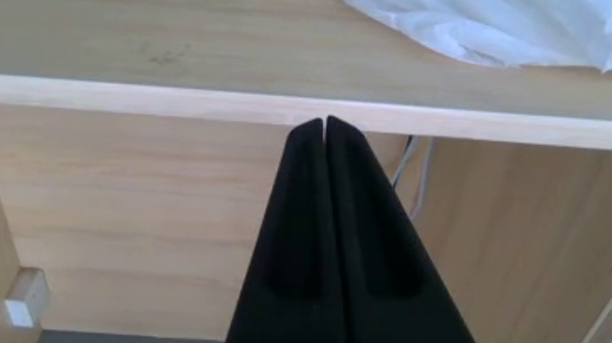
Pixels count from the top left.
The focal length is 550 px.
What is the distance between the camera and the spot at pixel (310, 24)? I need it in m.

around 0.358 m

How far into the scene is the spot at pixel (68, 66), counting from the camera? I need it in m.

around 0.288 m

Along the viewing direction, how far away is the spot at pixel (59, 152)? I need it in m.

around 0.889 m

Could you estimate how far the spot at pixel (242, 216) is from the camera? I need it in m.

around 0.977 m

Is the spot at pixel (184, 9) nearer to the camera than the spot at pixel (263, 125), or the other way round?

the spot at pixel (184, 9)

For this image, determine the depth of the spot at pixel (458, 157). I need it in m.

around 0.740 m

